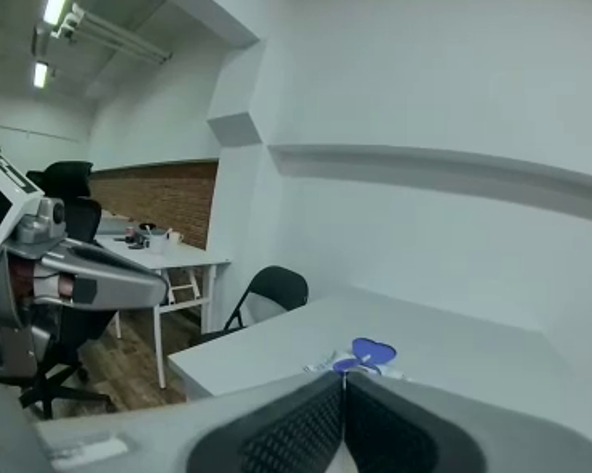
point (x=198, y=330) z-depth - 1.85 m
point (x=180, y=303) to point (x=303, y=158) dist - 1.06 m
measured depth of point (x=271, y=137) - 1.37 m
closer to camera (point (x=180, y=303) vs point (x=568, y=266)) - point (x=568, y=266)
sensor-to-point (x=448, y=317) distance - 0.85 m
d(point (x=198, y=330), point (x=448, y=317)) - 1.78 m
